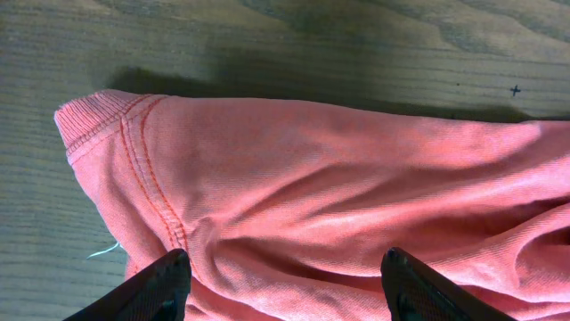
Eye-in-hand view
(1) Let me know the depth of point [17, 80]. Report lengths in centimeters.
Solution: 14.1 centimeters
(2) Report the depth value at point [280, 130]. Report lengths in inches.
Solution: 5.5 inches
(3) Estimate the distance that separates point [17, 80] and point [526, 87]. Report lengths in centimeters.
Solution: 26.7 centimeters
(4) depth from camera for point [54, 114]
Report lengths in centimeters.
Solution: 13.7 centimeters
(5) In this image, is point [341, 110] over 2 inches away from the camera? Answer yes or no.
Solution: yes
